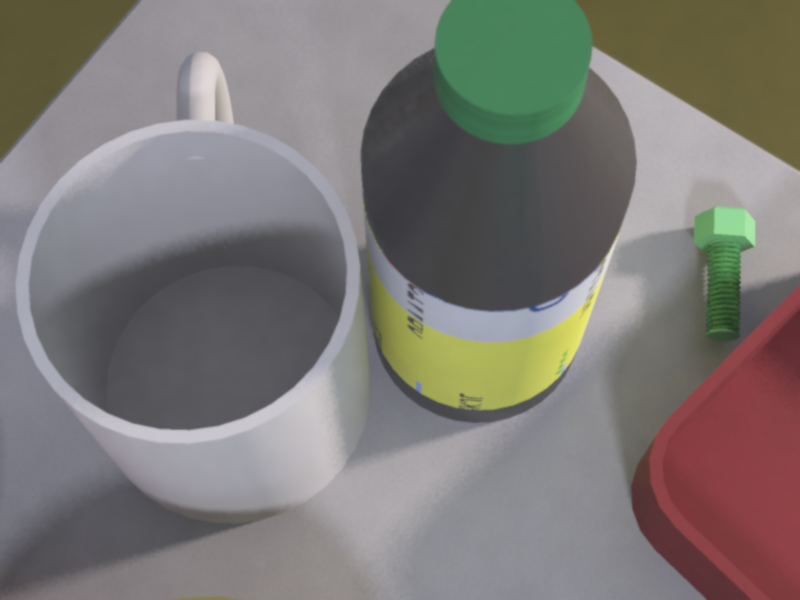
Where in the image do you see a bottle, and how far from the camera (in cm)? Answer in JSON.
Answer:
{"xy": [492, 206], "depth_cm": 30.6}

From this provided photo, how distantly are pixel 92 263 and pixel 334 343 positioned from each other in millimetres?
85

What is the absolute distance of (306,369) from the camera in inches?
17.07

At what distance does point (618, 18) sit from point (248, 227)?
108.9 cm

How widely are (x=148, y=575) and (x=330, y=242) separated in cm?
11.3

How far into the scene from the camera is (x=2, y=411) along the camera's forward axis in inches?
17.10

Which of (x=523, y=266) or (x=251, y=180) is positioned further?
(x=251, y=180)

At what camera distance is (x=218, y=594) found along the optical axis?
41.7 cm

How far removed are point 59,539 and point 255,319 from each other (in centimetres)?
8.4

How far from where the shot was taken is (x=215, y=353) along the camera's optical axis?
0.43m

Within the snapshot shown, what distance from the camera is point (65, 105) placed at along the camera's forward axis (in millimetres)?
467

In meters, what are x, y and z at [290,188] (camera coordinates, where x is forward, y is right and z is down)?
(0.372, -0.027, -0.028)

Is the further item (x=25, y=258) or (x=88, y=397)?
(x=88, y=397)

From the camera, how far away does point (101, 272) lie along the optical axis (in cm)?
39.9

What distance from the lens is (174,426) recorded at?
428 millimetres

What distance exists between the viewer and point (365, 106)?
46.6 cm

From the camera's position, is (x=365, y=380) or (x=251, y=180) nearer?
(x=251, y=180)

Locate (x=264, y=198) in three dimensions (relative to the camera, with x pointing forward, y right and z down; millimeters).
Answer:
(389, -35, -27)
